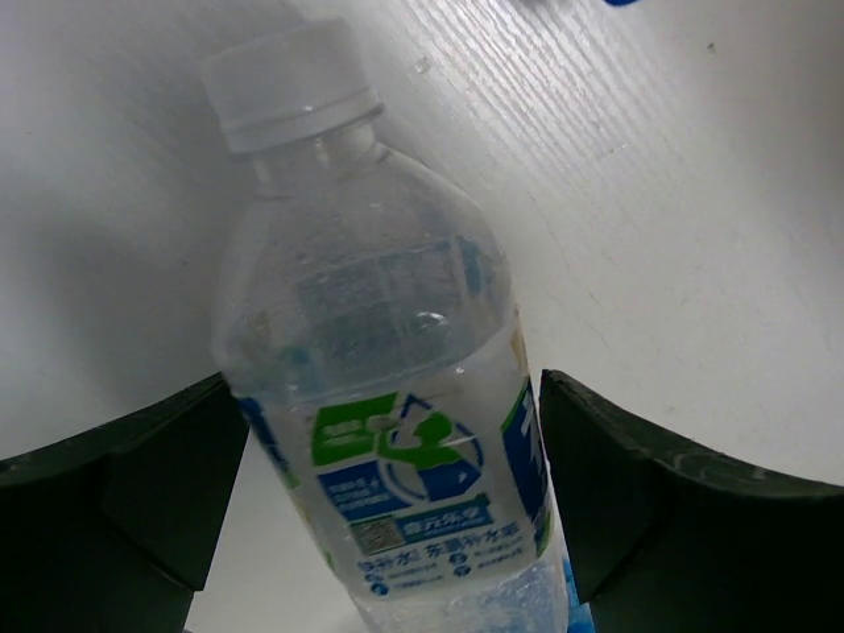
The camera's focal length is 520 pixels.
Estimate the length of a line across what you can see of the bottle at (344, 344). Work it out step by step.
Physical size ≈ 6.1 cm
Edge pixels: (222, 369), (514, 311)
Apparent size = √((514 - 222)² + (369 - 311)²) = 298 px
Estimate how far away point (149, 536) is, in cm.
9.2
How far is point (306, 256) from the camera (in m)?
0.097
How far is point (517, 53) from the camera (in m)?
0.128
